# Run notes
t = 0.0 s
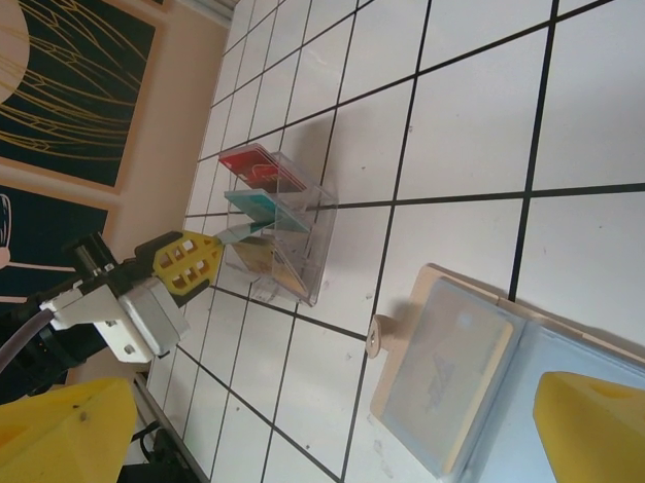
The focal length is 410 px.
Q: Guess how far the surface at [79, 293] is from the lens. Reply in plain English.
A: The distance between the camera and the surface at [79, 293] comes out to 22.8 centimetres.
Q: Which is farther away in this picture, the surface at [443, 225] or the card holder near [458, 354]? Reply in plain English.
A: Of the surface at [443, 225] and the card holder near [458, 354], the camera is farther from the surface at [443, 225].
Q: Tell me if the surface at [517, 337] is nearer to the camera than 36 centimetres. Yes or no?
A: Yes.
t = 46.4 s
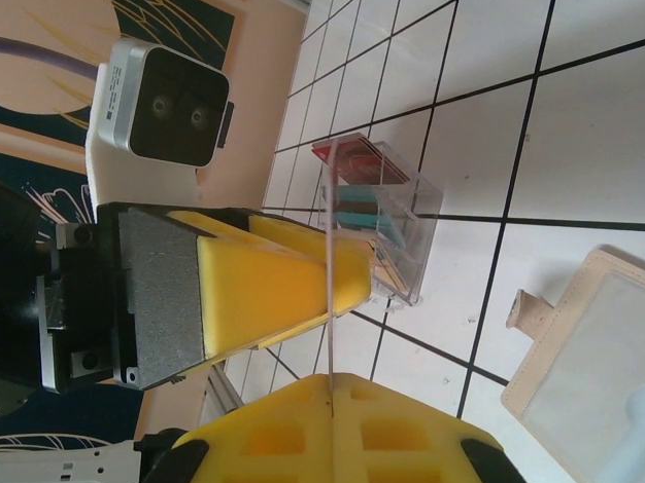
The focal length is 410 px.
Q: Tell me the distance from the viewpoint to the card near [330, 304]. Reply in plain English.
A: The card near [330, 304] appears at a camera distance of 11.2 centimetres.
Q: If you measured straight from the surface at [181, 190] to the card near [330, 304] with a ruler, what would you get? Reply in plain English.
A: The distance of the surface at [181, 190] from the card near [330, 304] is about 10.1 centimetres.
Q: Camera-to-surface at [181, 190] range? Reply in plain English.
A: The surface at [181, 190] is at a depth of 18.0 centimetres.
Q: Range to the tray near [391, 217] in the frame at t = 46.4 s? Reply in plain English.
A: The z-distance from the camera to the tray near [391, 217] in the frame at t = 46.4 s is 31.2 centimetres.
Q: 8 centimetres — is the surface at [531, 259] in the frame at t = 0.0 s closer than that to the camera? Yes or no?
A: No.
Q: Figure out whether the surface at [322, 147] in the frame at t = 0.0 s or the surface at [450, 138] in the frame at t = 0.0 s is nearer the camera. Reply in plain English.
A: Between the surface at [322, 147] in the frame at t = 0.0 s and the surface at [450, 138] in the frame at t = 0.0 s, the nearer to the camera turns out to be the surface at [450, 138] in the frame at t = 0.0 s.
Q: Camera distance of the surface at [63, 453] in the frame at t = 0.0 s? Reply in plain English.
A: The distance between the lens and the surface at [63, 453] in the frame at t = 0.0 s is 7.0 centimetres.
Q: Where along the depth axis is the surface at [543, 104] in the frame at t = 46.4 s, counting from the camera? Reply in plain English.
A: Relative to the camera, the surface at [543, 104] in the frame at t = 46.4 s sits at a depth of 26.0 centimetres.
